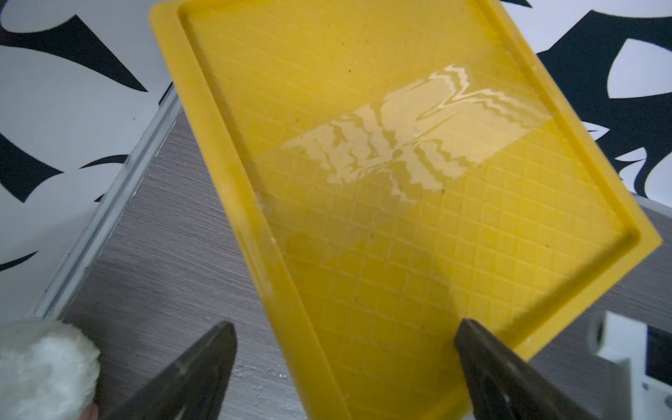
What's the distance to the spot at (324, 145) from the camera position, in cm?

Around 10.8 centimetres.

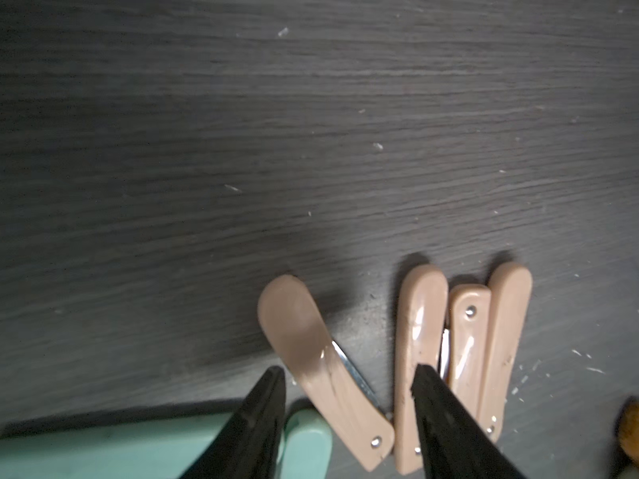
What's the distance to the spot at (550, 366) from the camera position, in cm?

Around 15.6 centimetres.

